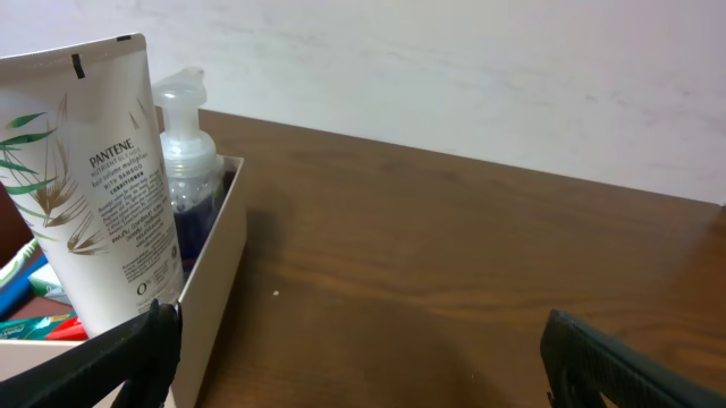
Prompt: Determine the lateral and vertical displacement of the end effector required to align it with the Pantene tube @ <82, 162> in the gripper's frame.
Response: 4.1 inches left / 1.1 inches up

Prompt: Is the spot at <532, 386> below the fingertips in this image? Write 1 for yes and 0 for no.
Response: 1

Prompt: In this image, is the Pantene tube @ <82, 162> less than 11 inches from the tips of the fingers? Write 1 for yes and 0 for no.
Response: 1

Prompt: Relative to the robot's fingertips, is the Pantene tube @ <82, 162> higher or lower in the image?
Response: higher

